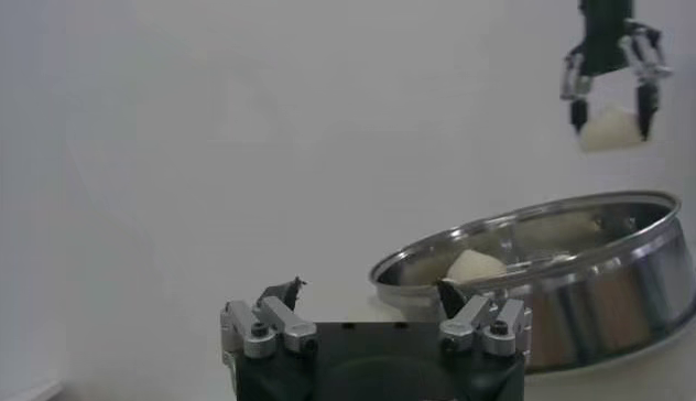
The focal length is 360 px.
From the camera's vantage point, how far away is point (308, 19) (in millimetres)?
670

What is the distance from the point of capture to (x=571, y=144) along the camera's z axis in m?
0.707

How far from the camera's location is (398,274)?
0.441 metres

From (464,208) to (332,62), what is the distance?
0.374 metres

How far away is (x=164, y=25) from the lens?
650 mm

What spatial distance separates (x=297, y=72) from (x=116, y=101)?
0.329 m

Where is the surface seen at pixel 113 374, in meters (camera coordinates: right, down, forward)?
(-0.435, 0.322, 0.666)

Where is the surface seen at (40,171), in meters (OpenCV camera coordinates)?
(-0.548, -0.052, 0.641)

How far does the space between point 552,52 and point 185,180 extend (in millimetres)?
739

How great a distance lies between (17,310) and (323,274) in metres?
0.553

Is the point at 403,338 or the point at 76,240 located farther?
the point at 76,240

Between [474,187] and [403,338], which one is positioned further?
[474,187]

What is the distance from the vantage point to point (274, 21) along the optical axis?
66.6 centimetres

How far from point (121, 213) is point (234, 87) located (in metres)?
0.306

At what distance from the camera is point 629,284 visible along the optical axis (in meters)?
0.241

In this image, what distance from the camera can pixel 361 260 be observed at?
2.275 feet

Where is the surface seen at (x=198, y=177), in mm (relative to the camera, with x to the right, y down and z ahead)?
(-273, -41, 664)

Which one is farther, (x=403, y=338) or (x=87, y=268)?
(x=87, y=268)

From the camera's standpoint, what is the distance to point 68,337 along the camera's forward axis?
65.7cm

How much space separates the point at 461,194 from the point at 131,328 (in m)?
0.671

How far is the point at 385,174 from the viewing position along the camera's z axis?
0.689m
